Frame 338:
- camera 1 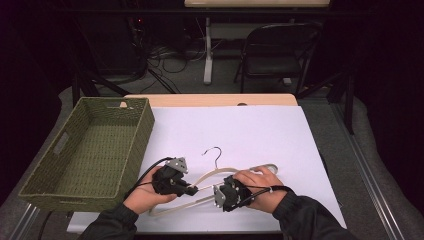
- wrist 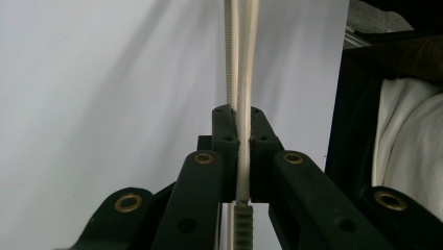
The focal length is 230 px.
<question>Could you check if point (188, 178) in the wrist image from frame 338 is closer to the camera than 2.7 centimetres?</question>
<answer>No</answer>
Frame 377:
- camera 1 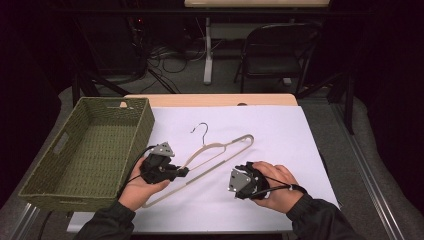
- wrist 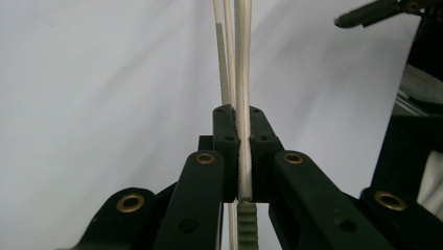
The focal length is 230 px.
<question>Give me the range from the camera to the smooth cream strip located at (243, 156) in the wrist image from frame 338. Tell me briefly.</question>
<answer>It's roughly 8.7 centimetres from the lens.</answer>
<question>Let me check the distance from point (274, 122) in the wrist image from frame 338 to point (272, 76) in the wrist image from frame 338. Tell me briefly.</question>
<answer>roughly 4.3 centimetres</answer>
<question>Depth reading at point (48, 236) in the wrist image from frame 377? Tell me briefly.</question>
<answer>The depth is 15.8 centimetres.</answer>
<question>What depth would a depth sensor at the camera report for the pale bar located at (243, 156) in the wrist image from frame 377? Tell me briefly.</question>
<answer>8.7 centimetres.</answer>
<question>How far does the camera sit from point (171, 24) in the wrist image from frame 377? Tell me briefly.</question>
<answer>25.8 centimetres.</answer>
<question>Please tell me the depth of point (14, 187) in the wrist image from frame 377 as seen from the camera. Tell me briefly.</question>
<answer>Roughly 16.7 centimetres from the viewpoint.</answer>
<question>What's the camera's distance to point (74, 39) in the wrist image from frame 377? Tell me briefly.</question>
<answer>Estimated at 22.7 centimetres.</answer>
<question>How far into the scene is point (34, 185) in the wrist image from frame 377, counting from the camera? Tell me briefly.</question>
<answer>I'd say 16.9 centimetres.</answer>
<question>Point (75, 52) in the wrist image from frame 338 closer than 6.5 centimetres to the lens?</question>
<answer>No</answer>
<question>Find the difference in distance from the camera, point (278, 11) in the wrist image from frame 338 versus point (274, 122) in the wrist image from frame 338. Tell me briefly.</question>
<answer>Looks like 4.0 centimetres.</answer>
